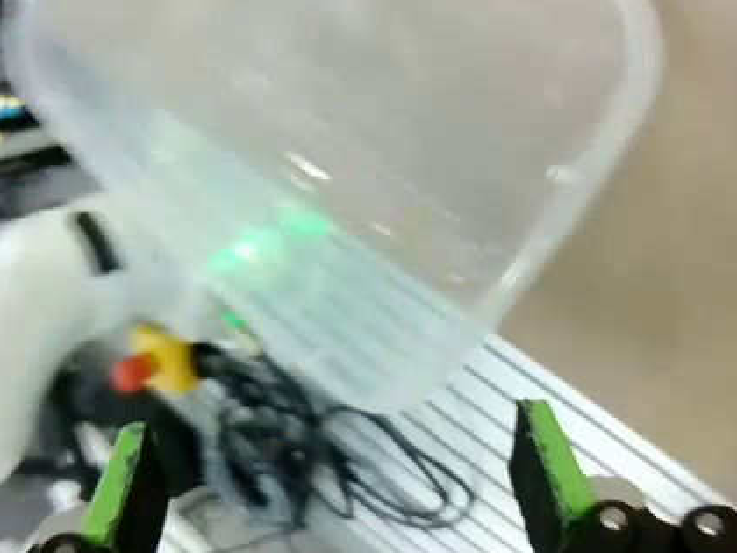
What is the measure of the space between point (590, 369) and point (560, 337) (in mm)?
23

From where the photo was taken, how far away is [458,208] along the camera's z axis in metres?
0.327

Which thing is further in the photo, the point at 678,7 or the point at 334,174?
the point at 334,174

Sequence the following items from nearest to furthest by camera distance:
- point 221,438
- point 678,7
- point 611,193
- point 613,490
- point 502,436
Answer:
point 613,490, point 678,7, point 611,193, point 502,436, point 221,438

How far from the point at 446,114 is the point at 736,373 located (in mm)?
192

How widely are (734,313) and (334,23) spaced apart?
10.08 inches

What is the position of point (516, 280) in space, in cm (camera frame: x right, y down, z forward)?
(7.2, 0.2, 30.5)

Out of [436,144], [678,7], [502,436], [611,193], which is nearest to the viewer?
[678,7]

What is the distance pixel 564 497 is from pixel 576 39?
8.73 inches

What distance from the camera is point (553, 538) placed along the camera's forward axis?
0.361 ft

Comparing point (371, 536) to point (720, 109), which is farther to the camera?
point (371, 536)

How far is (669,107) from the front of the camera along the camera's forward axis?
0.250 metres

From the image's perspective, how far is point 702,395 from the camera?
278mm

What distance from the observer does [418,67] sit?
12.47 inches

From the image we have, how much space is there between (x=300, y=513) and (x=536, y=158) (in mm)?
533

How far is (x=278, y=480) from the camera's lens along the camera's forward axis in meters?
0.662

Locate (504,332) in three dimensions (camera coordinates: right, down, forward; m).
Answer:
(0.073, 0.030, 0.335)

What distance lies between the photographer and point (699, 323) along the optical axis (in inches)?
10.65

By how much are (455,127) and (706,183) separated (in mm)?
127

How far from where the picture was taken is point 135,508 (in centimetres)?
11.8

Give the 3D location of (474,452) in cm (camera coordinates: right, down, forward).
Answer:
(9.6, 15.6, 55.1)

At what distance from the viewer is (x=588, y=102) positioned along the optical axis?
27.2 cm
